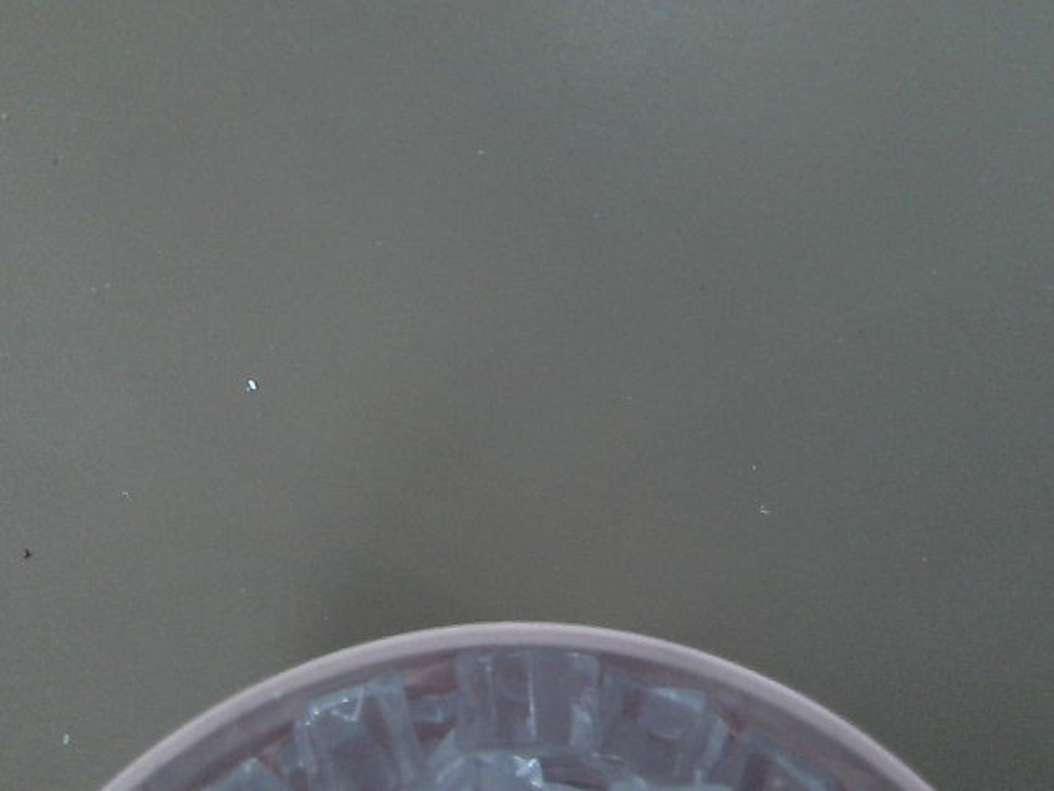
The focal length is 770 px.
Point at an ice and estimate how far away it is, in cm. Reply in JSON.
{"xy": [529, 699], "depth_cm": 17.4}
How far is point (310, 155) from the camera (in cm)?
24.7
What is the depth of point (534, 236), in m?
0.24
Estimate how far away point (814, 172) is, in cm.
24.7
